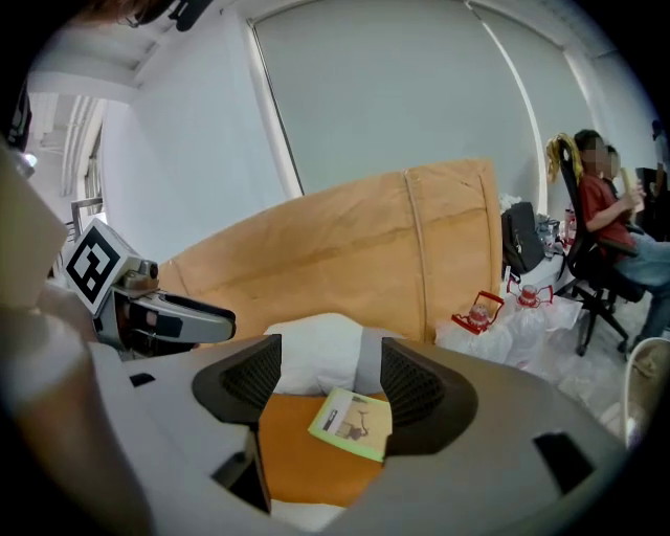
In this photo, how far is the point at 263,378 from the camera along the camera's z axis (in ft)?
0.220

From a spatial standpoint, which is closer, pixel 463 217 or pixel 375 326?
pixel 463 217

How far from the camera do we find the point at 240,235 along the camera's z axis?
57.7cm

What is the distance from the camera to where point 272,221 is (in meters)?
0.550

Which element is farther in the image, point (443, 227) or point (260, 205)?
point (260, 205)

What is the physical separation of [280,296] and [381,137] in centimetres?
84.3

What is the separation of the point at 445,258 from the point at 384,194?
332 millimetres

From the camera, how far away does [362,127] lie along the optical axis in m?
0.572

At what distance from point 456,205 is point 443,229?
0.103 m

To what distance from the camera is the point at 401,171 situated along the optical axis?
460 millimetres

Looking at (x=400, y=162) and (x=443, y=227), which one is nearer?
(x=443, y=227)

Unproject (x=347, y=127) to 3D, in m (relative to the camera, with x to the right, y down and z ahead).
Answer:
(0.059, -0.615, 0.577)

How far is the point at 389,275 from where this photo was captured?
57.7cm

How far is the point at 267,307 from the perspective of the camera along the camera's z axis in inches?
26.81

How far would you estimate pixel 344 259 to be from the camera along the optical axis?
0.574 meters

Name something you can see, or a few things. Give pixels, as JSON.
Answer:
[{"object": "book", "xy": [353, 424]}]

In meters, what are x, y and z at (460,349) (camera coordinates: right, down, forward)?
(0.423, 0.286, 0.406)

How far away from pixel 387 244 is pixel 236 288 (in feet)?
2.243
